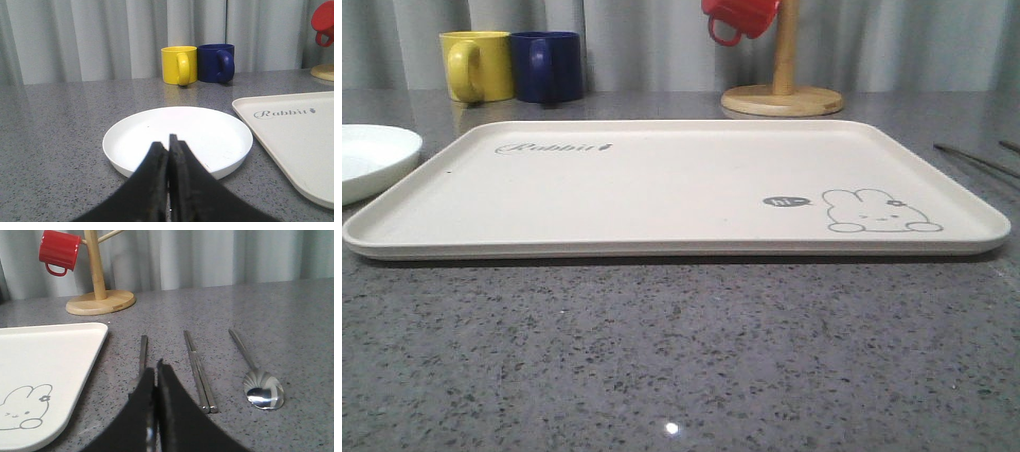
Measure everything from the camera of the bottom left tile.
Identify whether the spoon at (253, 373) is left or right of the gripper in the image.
right

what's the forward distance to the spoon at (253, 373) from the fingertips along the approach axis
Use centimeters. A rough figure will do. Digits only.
17

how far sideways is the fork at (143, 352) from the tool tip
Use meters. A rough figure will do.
0.02 left

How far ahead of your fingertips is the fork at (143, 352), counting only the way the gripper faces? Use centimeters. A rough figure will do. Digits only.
24

